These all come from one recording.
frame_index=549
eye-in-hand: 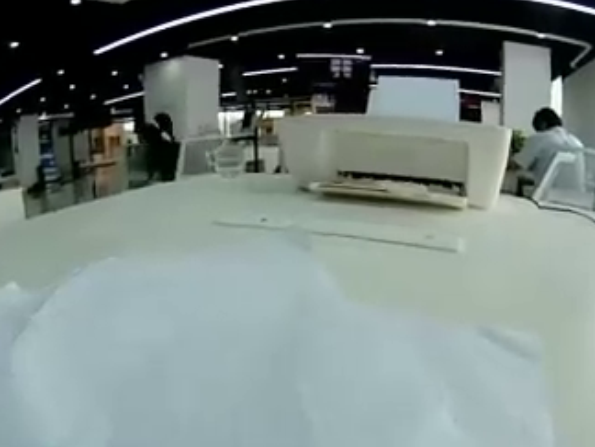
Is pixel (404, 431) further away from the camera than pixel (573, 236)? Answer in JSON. {"estimate": false}
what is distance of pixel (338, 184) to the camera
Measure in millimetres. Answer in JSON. {"estimate_mm": 661}
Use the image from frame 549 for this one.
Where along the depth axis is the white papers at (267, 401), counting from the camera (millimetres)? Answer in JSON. {"estimate_mm": 139}
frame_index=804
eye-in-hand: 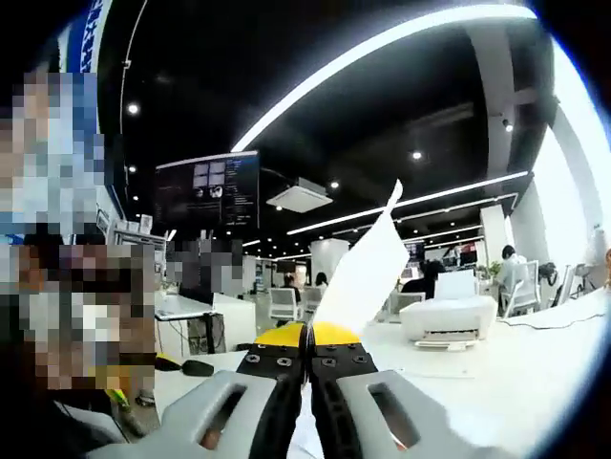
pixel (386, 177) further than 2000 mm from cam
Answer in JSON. {"estimate": true}
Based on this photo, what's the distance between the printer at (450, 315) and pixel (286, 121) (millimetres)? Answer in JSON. {"estimate_mm": 2565}
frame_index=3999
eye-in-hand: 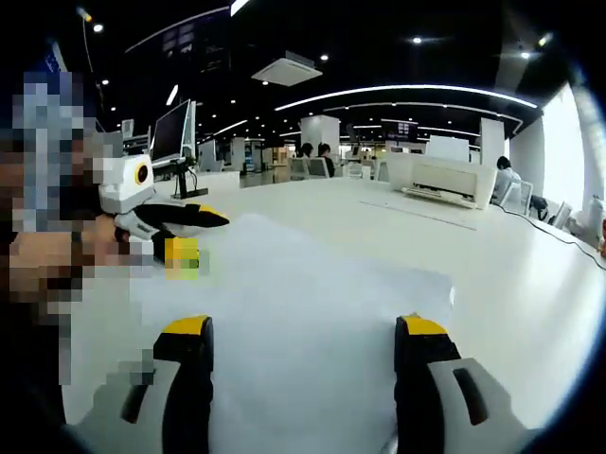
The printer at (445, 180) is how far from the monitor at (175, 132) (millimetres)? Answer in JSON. {"estimate_mm": 1023}
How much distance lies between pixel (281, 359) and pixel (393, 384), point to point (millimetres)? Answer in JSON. {"estimate_mm": 60}
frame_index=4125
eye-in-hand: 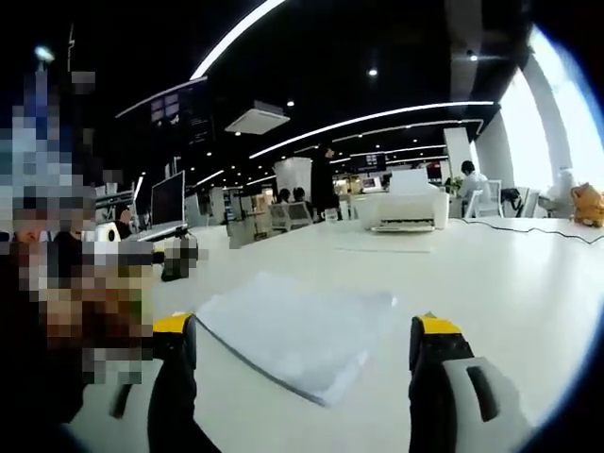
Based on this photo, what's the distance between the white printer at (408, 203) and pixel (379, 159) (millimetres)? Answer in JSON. {"estimate_mm": 2673}
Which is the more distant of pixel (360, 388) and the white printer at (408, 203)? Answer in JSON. {"estimate": "white printer at (408, 203)"}
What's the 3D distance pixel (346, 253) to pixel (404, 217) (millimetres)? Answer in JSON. {"estimate_mm": 384}
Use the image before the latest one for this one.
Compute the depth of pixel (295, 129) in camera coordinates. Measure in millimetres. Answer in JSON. {"estimate_mm": 5430}
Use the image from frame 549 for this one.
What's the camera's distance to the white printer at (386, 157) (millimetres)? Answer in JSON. {"estimate_mm": 696}
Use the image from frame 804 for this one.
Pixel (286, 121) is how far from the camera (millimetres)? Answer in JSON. {"estimate_mm": 2288}
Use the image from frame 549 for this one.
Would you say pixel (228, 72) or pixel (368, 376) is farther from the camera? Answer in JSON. {"estimate": "pixel (228, 72)"}
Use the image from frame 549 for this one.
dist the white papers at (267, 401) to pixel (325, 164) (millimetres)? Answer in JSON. {"estimate_mm": 624}
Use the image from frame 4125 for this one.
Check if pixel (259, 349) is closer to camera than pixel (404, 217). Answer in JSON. {"estimate": true}
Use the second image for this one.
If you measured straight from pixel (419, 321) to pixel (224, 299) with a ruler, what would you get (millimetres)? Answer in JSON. {"estimate_mm": 2321}
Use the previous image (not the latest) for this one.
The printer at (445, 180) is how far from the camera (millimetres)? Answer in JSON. {"estimate_mm": 551}
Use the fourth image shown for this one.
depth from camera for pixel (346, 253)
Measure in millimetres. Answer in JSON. {"estimate_mm": 579}
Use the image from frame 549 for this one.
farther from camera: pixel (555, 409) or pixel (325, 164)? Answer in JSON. {"estimate": "pixel (325, 164)"}
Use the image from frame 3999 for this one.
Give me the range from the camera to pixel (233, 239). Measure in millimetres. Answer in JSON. {"estimate_mm": 246}
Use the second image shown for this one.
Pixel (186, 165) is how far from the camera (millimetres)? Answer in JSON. {"estimate_mm": 823}
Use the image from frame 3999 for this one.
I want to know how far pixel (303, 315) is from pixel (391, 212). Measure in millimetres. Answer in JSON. {"estimate_mm": 342}
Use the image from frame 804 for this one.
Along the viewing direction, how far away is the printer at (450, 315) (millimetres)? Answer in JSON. {"estimate_mm": 576}
